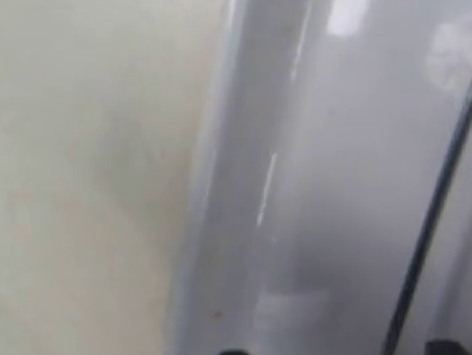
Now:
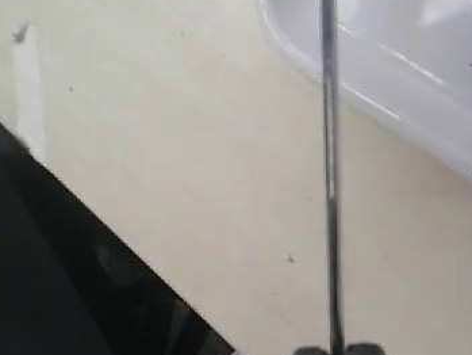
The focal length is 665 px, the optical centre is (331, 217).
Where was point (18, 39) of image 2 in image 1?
out of view
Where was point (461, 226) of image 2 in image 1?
out of view
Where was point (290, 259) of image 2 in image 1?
out of view
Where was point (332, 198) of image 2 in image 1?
out of view
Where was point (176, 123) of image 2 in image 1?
out of view
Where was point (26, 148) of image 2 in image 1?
out of view
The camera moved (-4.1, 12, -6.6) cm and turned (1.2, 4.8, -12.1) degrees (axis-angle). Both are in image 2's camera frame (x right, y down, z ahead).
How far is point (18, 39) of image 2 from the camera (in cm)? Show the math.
In image 1: out of view, so can't triangulate
Depth by eye ≈ 33.4 cm
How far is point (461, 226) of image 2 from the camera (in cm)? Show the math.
In image 1: out of view, so can't triangulate
Depth by eye ≈ 21.5 cm
